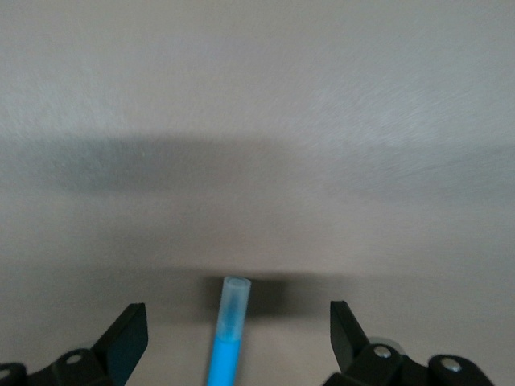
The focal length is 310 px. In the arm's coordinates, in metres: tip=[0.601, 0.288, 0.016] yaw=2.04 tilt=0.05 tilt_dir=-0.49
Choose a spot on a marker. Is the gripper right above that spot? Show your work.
Marker: pixel (225, 342)
Spot straight below the gripper: (240, 298)
Offset right in the image ≈ -0.009 m
Offset up in the image ≈ -0.025 m
Image right, in the arm's axes = (cos(yaw), sin(yaw)) = (cos(2.04), sin(2.04)) = (-0.452, 0.892)
Image up, in the arm's axes = (-sin(yaw), cos(yaw)) = (-0.892, -0.452)
Move = offset right * image right + offset up * image up = -0.009 * (-0.452, 0.892) + (-0.025) * (-0.892, -0.452) = (0.026, 0.003) m
New position = tip + move = (0.601, 0.288) + (0.026, 0.003) = (0.627, 0.291) m
Distance to move = sqrt(0.026^2 + 0.003^2) = 0.026 m
Lined up (within 0.02 m)? 0.026 >= 0.02, so no
